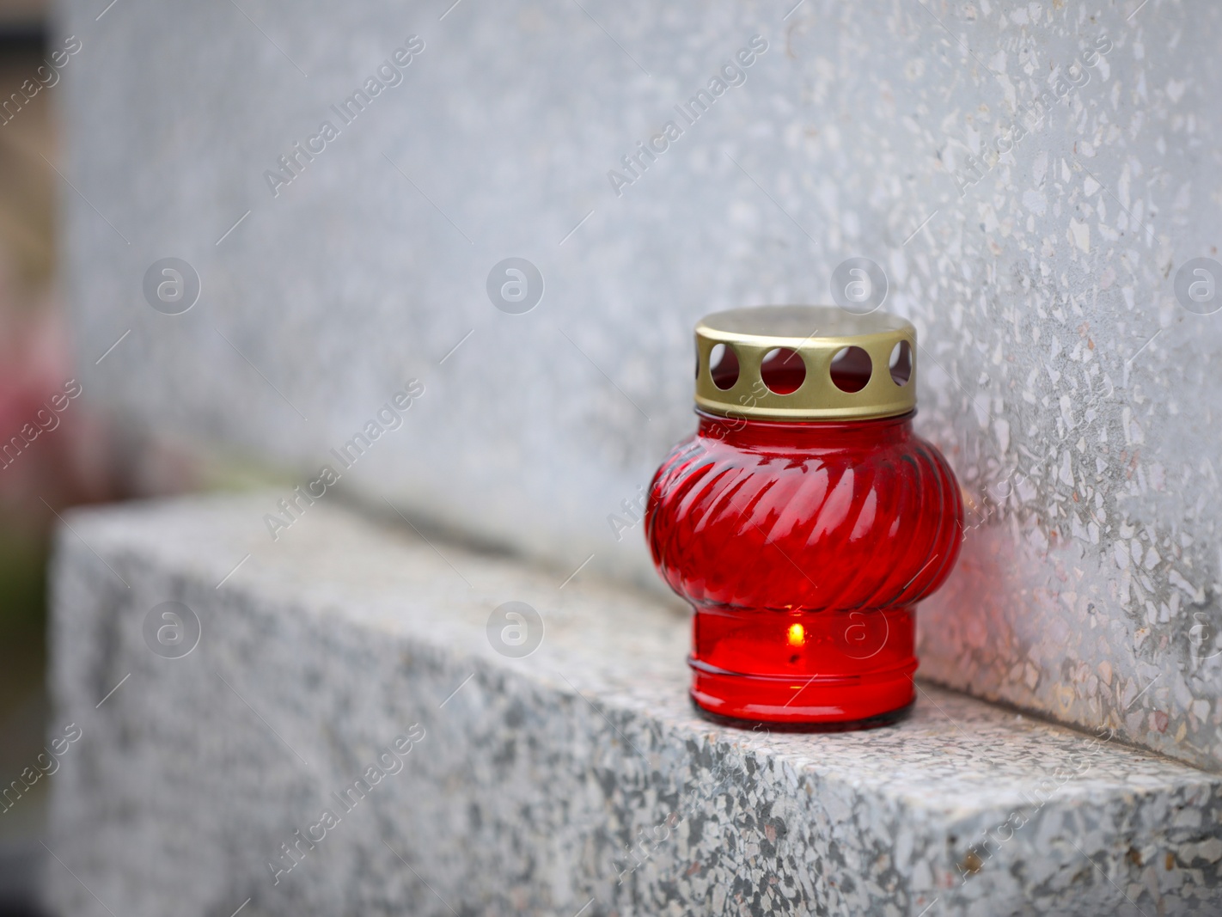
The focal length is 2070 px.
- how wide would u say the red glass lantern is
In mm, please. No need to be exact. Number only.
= 91
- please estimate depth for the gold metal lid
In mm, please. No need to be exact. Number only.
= 585
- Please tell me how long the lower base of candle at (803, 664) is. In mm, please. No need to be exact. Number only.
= 66
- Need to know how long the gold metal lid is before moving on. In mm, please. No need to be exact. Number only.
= 62
